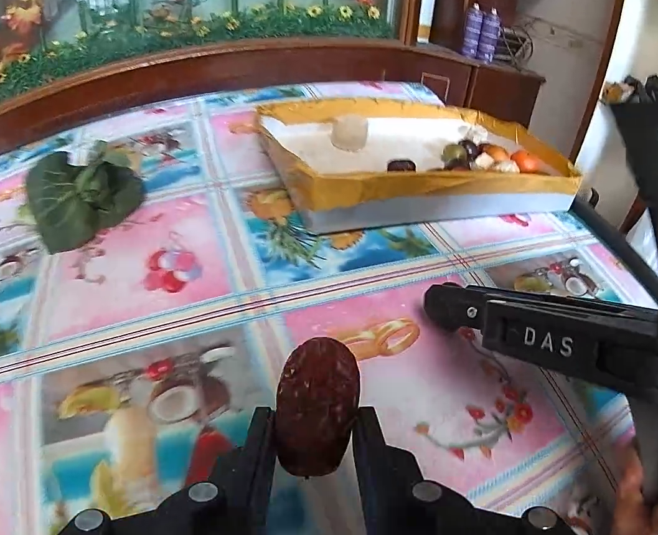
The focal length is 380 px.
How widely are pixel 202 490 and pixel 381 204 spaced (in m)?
0.226

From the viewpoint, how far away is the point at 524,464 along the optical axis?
0.508 feet

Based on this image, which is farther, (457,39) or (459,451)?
(457,39)

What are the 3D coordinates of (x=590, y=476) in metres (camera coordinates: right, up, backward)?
(0.143, -0.106, -0.147)

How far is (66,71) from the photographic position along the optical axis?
33.61 inches

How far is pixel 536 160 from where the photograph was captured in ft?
1.223

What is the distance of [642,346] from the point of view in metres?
0.083

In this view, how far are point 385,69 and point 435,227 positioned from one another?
1182 mm

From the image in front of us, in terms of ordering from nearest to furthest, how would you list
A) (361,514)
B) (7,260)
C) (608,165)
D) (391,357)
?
(361,514) → (391,357) → (7,260) → (608,165)

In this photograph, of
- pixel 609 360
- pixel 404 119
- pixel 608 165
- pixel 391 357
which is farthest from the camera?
pixel 608 165

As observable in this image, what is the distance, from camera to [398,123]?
0.425 metres

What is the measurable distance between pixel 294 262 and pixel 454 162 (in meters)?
0.200

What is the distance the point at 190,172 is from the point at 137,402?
23.5 centimetres

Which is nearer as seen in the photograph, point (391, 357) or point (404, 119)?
point (391, 357)

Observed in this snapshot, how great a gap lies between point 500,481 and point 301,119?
370 millimetres

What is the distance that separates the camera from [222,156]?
14.23 inches

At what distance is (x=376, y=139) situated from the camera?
40.7 cm

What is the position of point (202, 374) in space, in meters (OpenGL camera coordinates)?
(-0.064, -0.053, -0.181)

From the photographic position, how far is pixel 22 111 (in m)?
0.803

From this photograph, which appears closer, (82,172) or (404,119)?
(82,172)

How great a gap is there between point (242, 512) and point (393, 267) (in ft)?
0.674

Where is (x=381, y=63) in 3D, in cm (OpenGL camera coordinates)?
(19.1, 73.6, -122.5)

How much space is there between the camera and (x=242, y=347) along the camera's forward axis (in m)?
0.196
